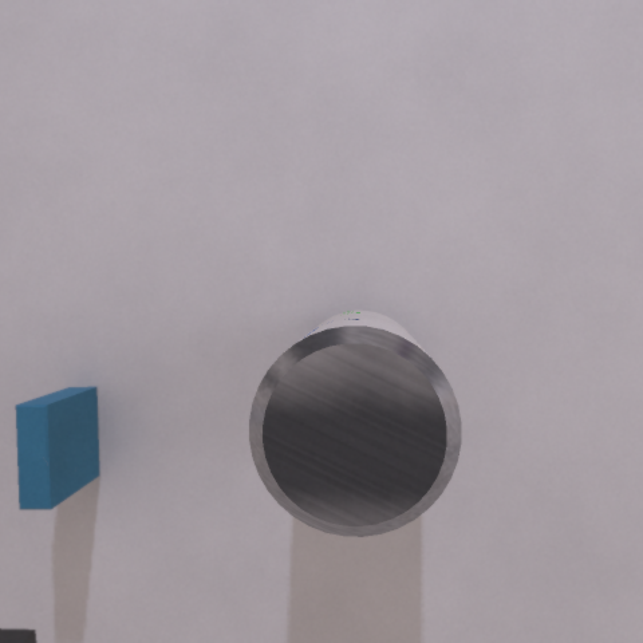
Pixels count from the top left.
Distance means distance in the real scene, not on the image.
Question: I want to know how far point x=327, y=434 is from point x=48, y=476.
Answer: 14 centimeters

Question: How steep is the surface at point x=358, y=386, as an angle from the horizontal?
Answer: 0 deg

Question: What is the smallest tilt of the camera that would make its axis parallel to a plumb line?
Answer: 5 deg

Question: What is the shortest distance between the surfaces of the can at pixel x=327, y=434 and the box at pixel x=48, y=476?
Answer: 9 centimeters

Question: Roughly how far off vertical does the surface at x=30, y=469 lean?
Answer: 90 deg

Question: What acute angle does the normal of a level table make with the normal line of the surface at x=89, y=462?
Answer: 90 deg

